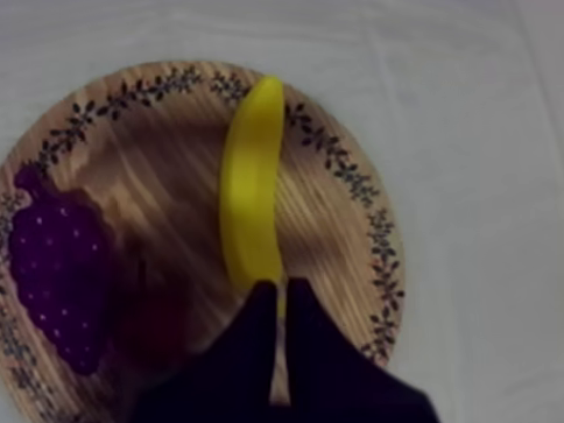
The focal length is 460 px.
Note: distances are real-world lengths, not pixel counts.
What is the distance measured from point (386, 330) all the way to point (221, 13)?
0.257m

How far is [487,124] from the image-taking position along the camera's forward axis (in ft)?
1.146

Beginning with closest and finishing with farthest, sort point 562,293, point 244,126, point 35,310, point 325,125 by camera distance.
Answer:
point 35,310
point 244,126
point 325,125
point 562,293

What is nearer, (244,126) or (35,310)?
(35,310)

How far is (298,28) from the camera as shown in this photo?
323 millimetres

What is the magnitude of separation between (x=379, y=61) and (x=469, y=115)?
88 mm

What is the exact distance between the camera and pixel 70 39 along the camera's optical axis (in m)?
0.274

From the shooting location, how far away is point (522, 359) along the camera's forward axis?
337 mm

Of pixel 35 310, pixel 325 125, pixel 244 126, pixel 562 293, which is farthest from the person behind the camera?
pixel 562 293

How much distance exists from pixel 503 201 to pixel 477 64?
12.2 cm

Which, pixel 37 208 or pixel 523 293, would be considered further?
pixel 523 293

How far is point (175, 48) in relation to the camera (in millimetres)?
293

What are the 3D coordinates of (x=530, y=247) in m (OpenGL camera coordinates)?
(0.214, -0.031, -0.347)

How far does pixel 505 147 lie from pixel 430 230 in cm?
10.9

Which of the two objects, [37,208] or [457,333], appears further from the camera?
[457,333]

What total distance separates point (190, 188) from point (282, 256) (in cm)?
7.6

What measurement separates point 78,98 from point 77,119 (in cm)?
1.5

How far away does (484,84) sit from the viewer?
35.5 cm

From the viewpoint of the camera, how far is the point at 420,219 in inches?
12.66

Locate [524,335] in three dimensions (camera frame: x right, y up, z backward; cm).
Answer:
(20.8, -10.7, -34.0)

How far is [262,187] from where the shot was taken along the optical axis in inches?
10.93

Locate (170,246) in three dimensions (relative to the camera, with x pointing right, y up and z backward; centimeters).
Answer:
(-7.1, -2.2, -28.5)

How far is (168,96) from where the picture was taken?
29.9 cm
